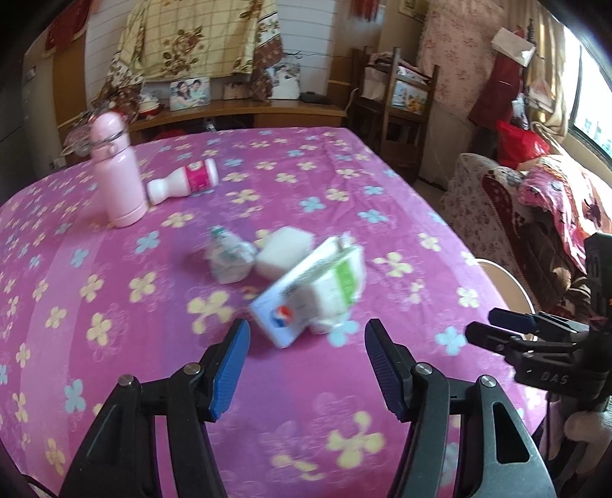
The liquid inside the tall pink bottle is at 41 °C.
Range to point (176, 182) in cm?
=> Approximately 30.2 cm
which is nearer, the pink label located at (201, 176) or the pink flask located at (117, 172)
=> The pink flask
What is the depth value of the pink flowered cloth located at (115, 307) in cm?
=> Approximately 19.0 cm
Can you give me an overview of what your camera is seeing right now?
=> I'm looking across a table covered with a purple-pink flowered cloth, with a pink bottle, a white bottle lying on its side and a small cluster of pale items in the middle. Black gripper fingers reach in from the bottom edge, and another black gripper is visible at the right. Behind the table are a wooden shelf, a wooden chair and a fabric-covered seat near a window.
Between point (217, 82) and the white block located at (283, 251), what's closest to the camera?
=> The white block located at (283, 251)
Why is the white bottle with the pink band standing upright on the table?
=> It isn't upright; it's lying on its side.
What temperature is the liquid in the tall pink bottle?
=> 41 °C
